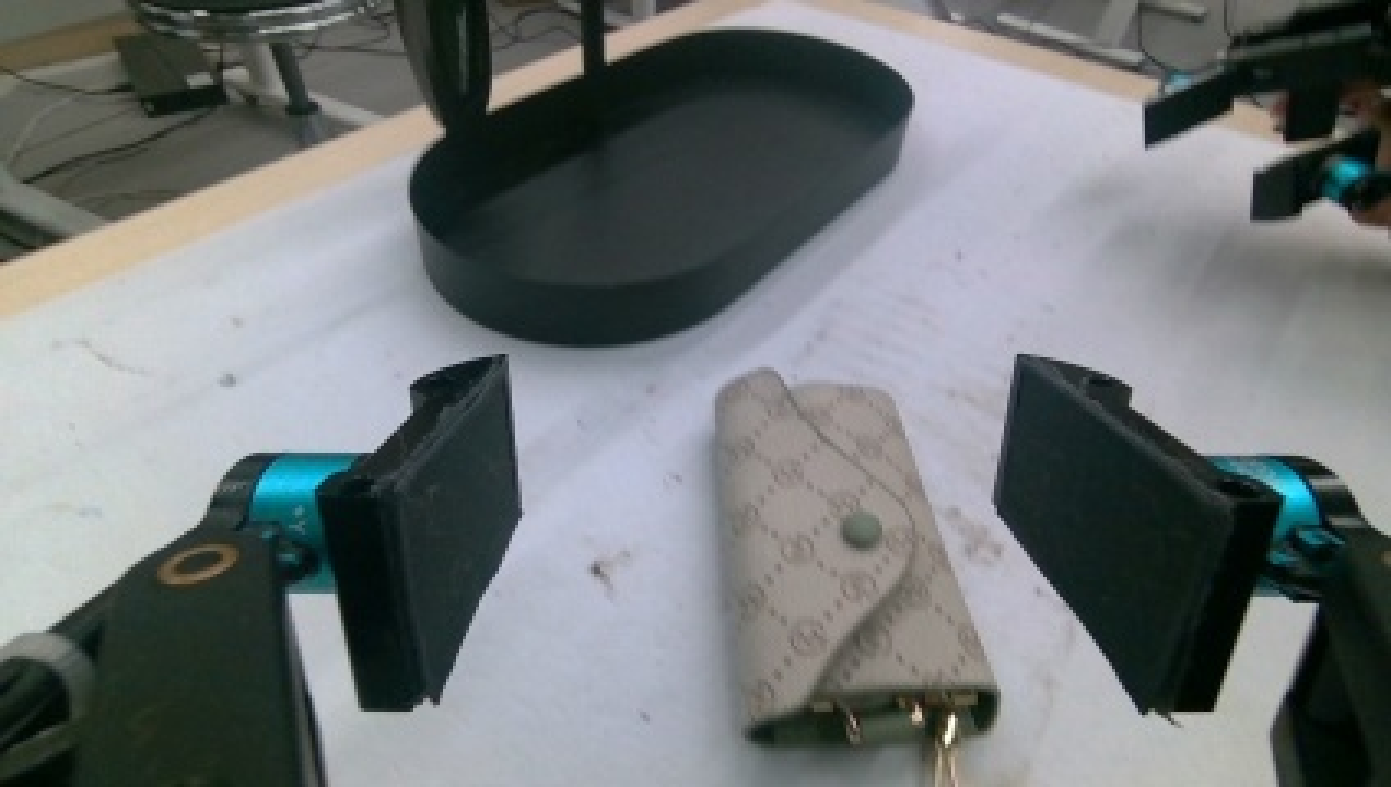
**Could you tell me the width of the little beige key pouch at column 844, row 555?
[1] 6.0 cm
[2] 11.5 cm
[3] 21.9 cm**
1

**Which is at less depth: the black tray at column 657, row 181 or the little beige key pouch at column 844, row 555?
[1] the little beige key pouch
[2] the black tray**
1

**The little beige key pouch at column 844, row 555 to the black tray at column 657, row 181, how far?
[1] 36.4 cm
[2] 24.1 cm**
2

